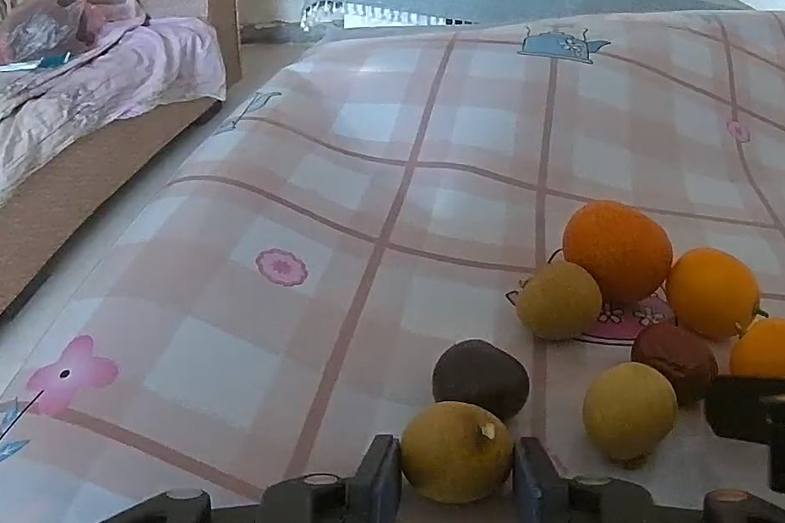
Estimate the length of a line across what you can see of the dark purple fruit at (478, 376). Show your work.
Physical span ≈ 2.9 cm
Opposite edges: (436, 364), (529, 392)
Span in pixels = √((529 - 436)² + (392 - 364)²) = 97 px
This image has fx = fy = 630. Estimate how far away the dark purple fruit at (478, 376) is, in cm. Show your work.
Distance from the camera = focal length × physical span / span in pixels = 630 × 2.9 / 97 = 18.8 cm
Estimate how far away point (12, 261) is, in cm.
90.0
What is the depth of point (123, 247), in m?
0.23
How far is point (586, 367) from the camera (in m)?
0.21
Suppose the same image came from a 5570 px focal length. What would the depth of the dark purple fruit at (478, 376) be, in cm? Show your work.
Distance from the camera = focal length × physical span / span in pixels = 5570 × 2.9 / 97 = 166.5 cm
